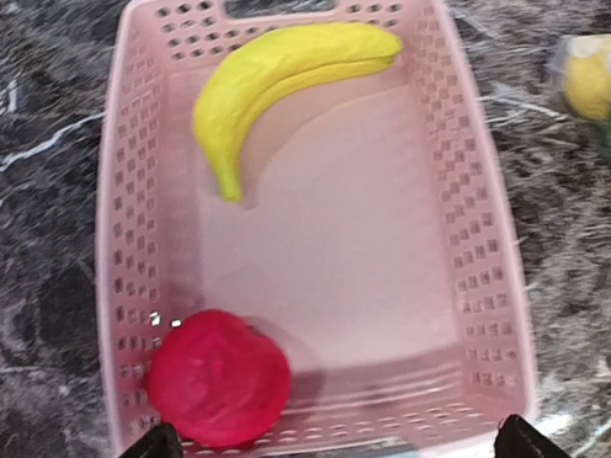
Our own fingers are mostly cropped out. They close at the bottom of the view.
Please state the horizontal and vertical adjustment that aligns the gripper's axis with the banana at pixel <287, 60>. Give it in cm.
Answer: Shift 3.0 cm to the left and 7.7 cm up.
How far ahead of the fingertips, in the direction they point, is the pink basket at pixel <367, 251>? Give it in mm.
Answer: 186 mm ahead.
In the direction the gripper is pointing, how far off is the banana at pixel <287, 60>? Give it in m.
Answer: Around 0.204 m to go.
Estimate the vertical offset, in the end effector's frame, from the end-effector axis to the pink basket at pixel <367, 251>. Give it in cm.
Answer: Move the gripper 4.5 cm down.
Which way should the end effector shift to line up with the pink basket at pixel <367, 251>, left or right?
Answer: My answer: right.
